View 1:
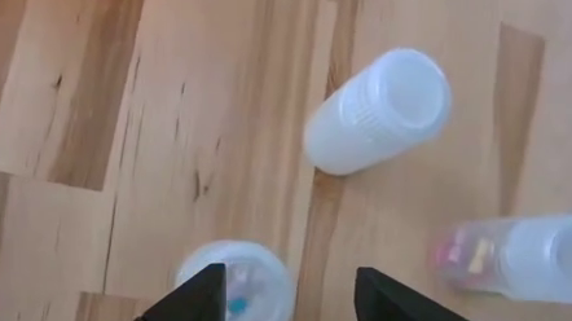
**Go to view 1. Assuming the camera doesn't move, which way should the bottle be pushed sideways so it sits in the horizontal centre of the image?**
left

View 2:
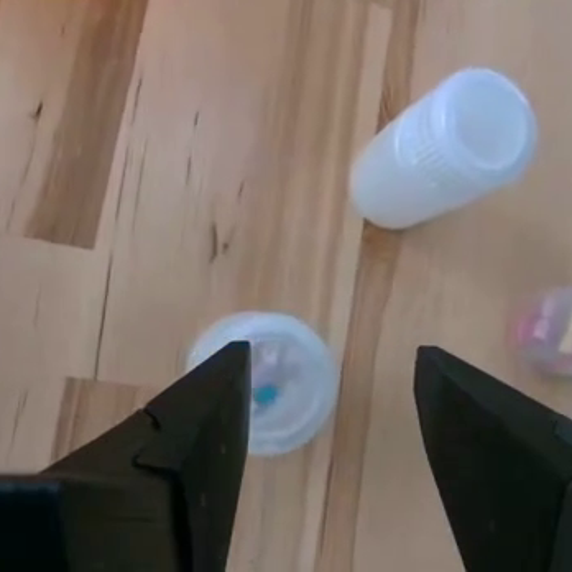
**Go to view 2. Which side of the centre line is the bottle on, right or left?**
right

